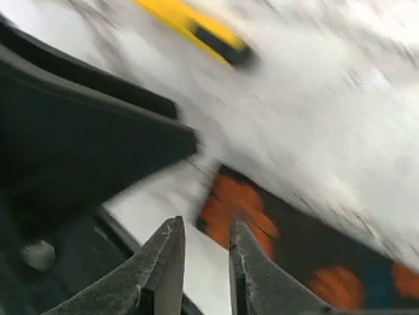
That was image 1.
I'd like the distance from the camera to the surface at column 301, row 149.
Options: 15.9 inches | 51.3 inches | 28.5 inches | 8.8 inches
8.8 inches
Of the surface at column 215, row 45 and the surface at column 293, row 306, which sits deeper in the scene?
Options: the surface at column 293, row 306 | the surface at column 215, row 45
the surface at column 215, row 45
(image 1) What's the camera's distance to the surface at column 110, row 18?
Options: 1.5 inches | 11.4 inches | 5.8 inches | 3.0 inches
11.4 inches
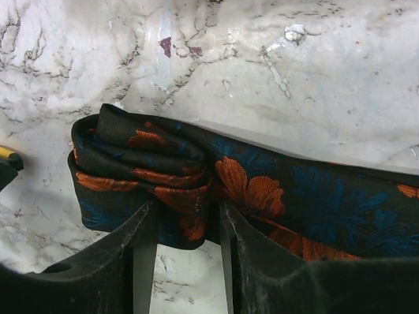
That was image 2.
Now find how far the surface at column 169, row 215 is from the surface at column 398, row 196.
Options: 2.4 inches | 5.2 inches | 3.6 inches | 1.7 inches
3.6 inches
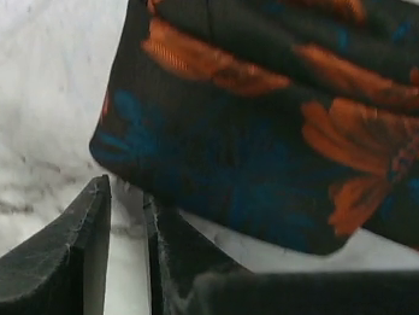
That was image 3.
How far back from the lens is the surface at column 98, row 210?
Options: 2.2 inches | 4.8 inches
4.8 inches
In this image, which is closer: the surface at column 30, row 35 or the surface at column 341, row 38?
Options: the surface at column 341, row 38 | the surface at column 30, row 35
the surface at column 341, row 38
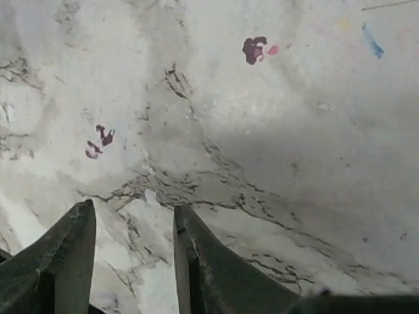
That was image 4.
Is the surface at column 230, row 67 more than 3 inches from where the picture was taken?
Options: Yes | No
Yes
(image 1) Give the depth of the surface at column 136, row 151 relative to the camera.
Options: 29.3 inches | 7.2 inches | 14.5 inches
7.2 inches
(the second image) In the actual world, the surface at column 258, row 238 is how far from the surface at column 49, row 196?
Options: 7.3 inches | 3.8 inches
7.3 inches
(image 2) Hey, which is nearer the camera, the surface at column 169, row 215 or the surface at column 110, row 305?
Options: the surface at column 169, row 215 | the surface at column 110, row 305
the surface at column 110, row 305
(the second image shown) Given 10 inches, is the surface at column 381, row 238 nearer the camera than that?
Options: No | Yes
Yes
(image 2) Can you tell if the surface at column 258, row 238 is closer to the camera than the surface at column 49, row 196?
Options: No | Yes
Yes
